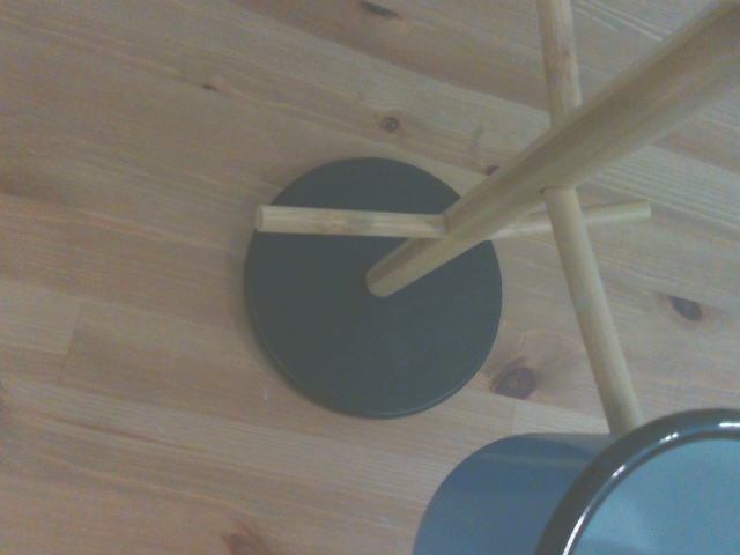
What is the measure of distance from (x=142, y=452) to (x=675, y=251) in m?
0.363

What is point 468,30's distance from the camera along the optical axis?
0.474m

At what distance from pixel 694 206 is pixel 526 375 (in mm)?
181

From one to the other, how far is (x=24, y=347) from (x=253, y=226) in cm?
13.6

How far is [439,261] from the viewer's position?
31.5 cm

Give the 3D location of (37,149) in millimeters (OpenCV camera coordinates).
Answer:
(-179, -74, 384)

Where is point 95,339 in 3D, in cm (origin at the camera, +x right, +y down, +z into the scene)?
(-14.3, 2.8, 37.1)

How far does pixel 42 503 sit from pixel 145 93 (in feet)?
0.751

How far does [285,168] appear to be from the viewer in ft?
1.376

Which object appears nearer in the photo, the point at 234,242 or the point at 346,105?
the point at 234,242

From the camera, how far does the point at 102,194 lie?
38.8cm

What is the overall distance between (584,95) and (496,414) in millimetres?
234

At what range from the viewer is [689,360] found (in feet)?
1.525

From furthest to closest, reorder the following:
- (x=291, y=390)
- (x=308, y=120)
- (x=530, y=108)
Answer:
(x=530, y=108), (x=308, y=120), (x=291, y=390)

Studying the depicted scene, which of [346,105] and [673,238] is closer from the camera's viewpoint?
[346,105]

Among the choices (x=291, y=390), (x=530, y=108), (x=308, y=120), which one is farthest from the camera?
(x=530, y=108)

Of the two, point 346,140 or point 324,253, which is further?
point 346,140

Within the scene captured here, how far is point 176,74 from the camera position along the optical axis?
1.357ft

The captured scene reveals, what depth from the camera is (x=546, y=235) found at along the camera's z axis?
45.6 cm

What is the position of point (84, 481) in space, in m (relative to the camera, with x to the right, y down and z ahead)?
(-0.141, 0.098, 0.354)

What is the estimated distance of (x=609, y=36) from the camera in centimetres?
50.5

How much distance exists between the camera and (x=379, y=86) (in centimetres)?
44.8

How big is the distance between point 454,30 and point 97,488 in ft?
1.164
